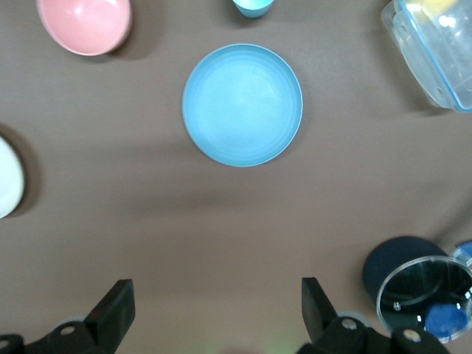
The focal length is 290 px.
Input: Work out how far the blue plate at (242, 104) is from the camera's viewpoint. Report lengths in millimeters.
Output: About 487 mm
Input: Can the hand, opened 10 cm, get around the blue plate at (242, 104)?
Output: No
